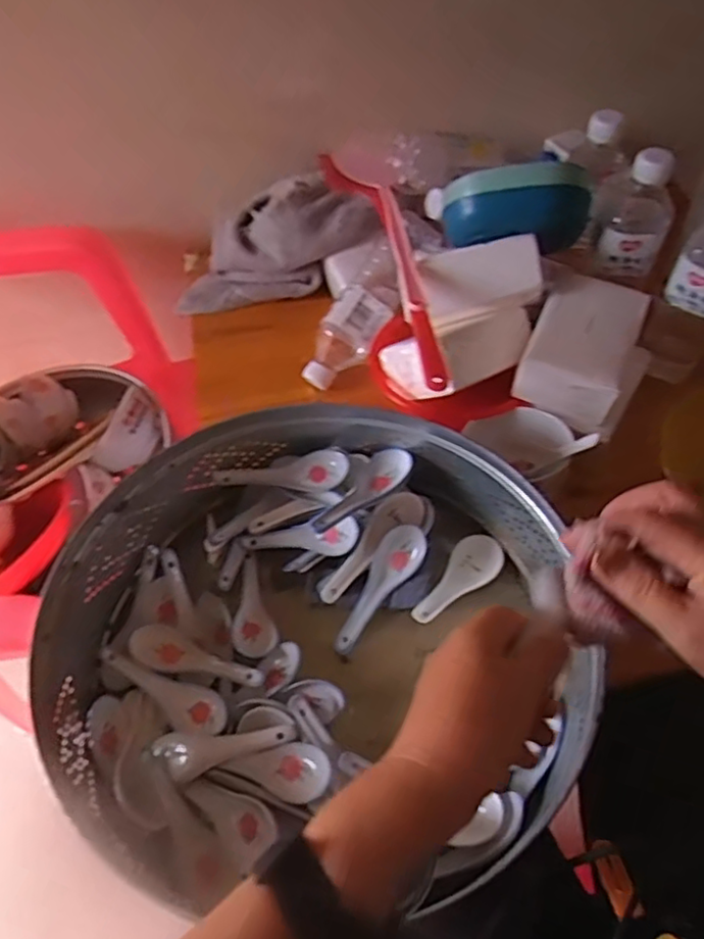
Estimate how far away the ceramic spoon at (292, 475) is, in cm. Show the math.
Opposite edges: (215, 484), (347, 456)
Physical span across the view ≈ 12.8 cm
Span in pixels = √((347 − 215)² + (484 − 456)²) = 135 px
Focal length ≈ 660 px
Depth = focal length × physical span ÷ span in pixels = 660 × 12.8 ÷ 135 = 62.6 cm
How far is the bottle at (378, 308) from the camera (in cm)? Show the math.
Opposite edges: (414, 214), (302, 377)
Physical span across the view ≈ 22.0 cm
Span in pixels = √((414 − 302)² + (377 − 214)²) = 198 px
Depth = focal length × physical span ÷ span in pixels = 660 × 22.0 ÷ 198 = 73.3 cm
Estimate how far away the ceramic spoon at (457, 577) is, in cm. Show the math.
Opposite edges: (486, 535), (427, 624)
Physical span across the view ≈ 9.6 cm
Span in pixels = √((486 − 427)² + (624 − 535)²) = 107 px
Depth = focal length × physical span ÷ span in pixels = 660 × 9.6 ÷ 107 = 59.2 cm
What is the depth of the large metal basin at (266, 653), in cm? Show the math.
Opposite edges: (29, 660), (606, 660)
Physical span across the view ≈ 47.6 cm
Span in pixels = 606 − 29 = 577 px
Depth = focal length × physical span ÷ span in pixels = 660 × 47.6 ÷ 577 = 54.4 cm
